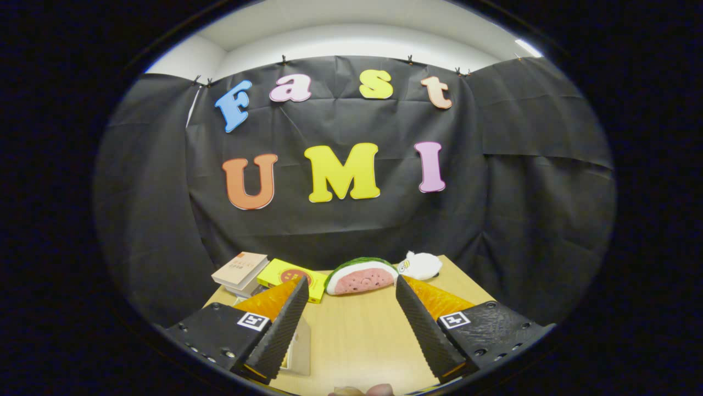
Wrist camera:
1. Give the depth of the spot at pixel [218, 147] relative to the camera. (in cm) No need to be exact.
76 centimeters
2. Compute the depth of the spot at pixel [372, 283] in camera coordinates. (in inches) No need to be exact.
23 inches
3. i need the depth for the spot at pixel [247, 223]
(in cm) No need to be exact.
83 centimeters
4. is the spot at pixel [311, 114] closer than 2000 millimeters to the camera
yes
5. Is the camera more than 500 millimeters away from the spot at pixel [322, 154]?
yes
